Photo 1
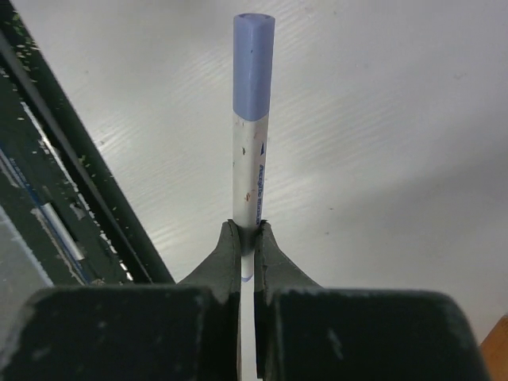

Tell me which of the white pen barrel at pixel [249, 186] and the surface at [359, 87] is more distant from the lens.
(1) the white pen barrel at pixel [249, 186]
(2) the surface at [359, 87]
2
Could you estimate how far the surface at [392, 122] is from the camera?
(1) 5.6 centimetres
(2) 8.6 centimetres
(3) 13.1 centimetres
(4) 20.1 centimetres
4
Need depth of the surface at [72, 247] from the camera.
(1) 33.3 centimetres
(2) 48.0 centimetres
1
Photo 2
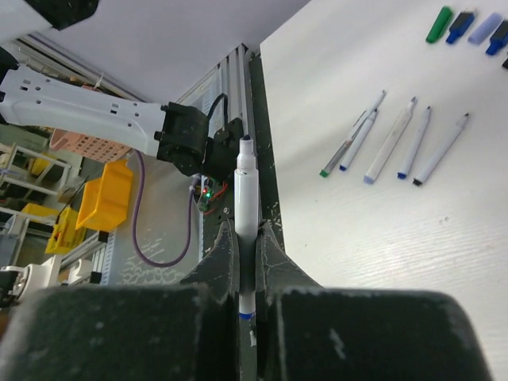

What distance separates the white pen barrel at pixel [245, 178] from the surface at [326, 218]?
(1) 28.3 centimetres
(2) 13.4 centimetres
1
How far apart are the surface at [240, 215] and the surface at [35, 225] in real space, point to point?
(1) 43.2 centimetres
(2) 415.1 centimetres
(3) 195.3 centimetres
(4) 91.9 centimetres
2
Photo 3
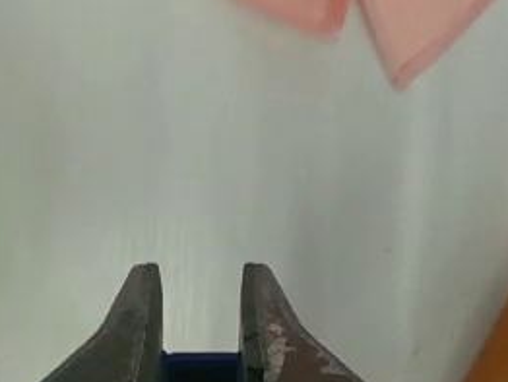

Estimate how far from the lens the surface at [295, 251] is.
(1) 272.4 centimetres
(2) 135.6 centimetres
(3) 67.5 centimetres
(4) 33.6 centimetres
4
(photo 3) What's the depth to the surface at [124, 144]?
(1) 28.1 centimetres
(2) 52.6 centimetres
1
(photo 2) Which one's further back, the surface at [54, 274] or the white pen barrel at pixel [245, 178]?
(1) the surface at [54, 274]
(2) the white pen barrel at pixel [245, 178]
1
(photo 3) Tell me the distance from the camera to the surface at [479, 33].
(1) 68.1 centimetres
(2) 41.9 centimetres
2
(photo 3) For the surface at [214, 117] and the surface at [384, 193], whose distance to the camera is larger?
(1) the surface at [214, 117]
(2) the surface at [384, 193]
2
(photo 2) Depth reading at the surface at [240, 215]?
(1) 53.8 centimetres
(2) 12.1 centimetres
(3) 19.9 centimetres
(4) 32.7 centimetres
2
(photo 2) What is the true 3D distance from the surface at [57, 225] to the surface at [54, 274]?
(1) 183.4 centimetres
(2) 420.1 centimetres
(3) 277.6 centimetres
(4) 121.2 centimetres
3
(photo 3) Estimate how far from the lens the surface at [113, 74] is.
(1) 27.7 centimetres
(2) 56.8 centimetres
1
